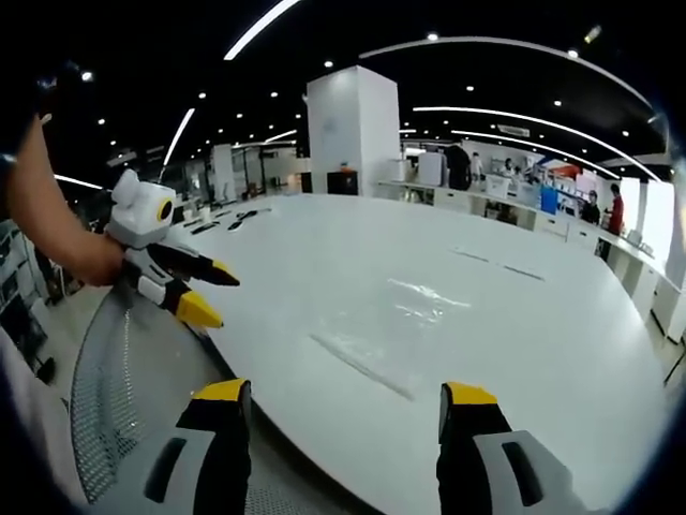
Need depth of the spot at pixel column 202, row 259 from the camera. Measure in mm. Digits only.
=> 242
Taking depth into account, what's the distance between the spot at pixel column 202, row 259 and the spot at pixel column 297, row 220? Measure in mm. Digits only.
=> 692
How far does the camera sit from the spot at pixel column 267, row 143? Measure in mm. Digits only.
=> 5377
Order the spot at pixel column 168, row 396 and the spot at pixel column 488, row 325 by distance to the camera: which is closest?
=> spot at pixel column 168, row 396
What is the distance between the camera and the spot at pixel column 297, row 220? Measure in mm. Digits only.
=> 902
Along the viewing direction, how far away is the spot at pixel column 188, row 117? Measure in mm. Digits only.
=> 2872
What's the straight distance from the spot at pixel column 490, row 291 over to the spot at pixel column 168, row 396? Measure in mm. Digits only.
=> 543
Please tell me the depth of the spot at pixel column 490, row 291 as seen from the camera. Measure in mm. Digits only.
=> 381
